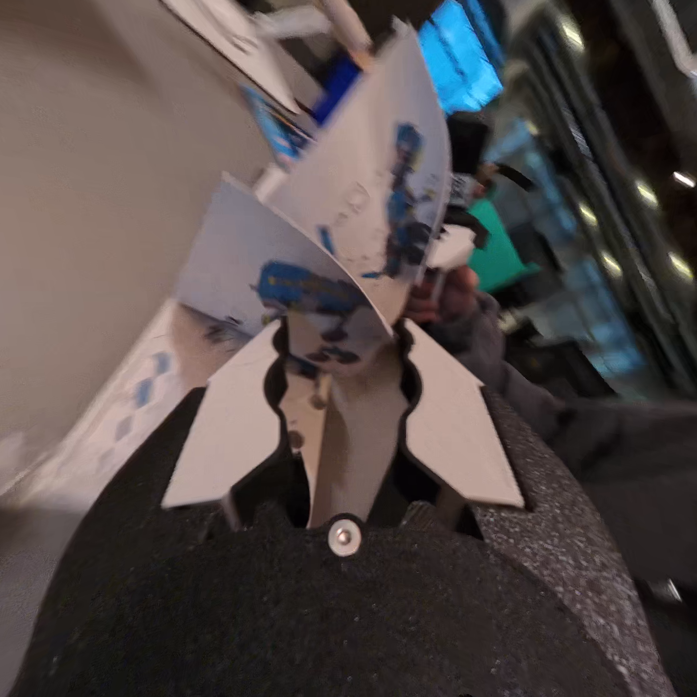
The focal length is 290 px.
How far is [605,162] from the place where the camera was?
14.271ft

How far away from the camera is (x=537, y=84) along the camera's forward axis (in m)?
4.86

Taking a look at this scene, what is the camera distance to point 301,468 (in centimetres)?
18.4

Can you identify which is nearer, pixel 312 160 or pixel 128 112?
pixel 312 160

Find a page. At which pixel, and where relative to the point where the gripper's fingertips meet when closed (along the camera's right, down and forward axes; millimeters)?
(377,211), offset (16, -62, 11)

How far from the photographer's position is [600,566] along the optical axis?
5.2cm

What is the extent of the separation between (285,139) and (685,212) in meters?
5.90

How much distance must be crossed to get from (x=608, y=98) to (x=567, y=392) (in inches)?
204.89

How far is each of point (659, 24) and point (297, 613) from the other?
4.23m

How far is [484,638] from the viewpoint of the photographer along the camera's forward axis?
4.1cm

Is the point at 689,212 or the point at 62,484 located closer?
the point at 62,484

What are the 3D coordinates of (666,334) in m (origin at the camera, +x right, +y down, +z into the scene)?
(5.096, -0.218, 4.689)

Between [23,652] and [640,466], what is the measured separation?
1.482 ft

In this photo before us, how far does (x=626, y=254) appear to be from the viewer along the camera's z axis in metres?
4.76

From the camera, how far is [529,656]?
0.04m

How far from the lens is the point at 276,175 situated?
332mm

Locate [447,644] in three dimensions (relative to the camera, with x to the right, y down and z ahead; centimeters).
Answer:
(1.4, 4.1, 4.0)
